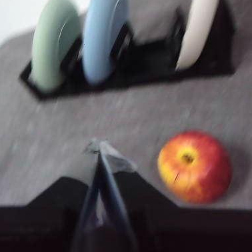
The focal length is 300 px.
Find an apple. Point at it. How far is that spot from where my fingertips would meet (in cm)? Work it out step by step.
Where the fingertips would meet: pixel (99, 148), depth ≈ 13.4 cm
Apple: pixel (194, 165), depth ≈ 29.5 cm
Ahead = object depth - fingertip depth = 29.5 - 13.4 = 16.1 cm
Right of the fingertips ≈ 9.3 cm
Down from the fingertips ≈ 4.7 cm
Total distance = √(ahead² + right² + down²) = √(16.1² + 9.3² + 4.7²) = 19.2 cm
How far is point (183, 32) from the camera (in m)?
0.45
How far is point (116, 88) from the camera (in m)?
0.55
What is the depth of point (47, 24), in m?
0.48
